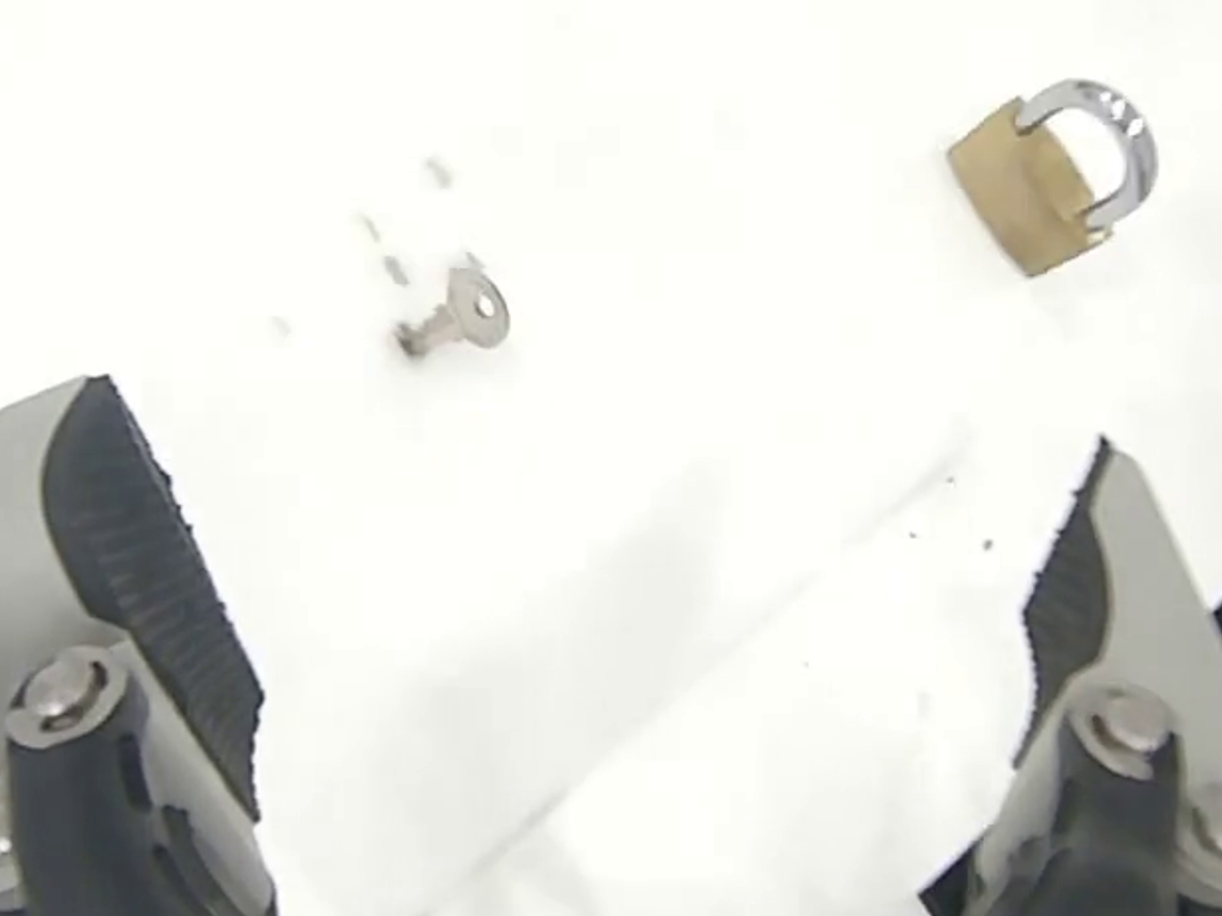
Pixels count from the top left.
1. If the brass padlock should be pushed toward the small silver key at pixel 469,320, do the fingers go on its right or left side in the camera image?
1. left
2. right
2.
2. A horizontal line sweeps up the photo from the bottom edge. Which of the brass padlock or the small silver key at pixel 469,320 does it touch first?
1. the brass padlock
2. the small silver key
2.
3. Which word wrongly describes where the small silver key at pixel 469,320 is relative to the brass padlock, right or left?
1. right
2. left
1.
